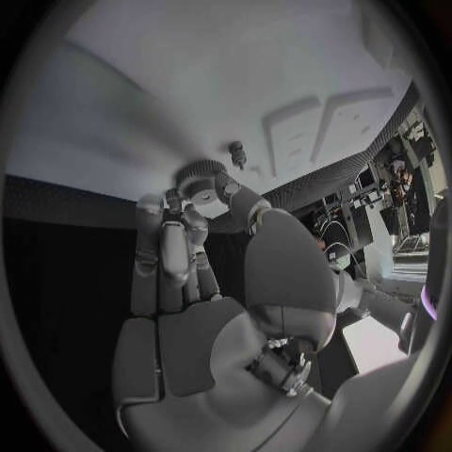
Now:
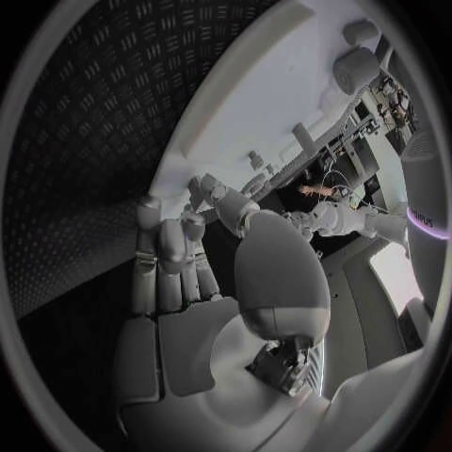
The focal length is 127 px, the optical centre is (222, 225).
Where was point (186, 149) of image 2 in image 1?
moved
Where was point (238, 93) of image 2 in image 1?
out of view
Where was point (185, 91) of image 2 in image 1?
out of view
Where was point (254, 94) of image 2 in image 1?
out of view
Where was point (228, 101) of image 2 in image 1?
out of view
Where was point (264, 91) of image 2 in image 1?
out of view
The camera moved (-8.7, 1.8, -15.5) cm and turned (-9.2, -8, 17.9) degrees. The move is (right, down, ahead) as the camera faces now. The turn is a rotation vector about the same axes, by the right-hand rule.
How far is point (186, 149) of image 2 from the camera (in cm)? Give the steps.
Match in image 1: it moved, so can't triangulate
Depth ≈ 7.0 cm
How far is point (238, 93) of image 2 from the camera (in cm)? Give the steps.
Match in image 1: out of view, so can't triangulate
Depth ≈ 5.2 cm
